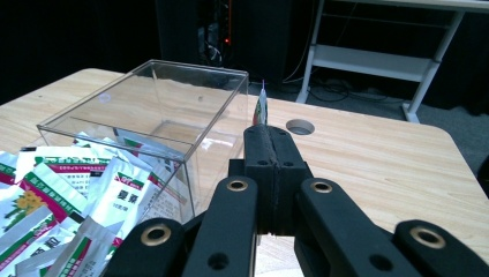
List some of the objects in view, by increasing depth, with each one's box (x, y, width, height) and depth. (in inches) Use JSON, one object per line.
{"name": "clear acrylic box", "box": [37, 60, 212, 163], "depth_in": 16.4}
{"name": "white metal desk", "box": [296, 0, 193, 123], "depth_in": 61.5}

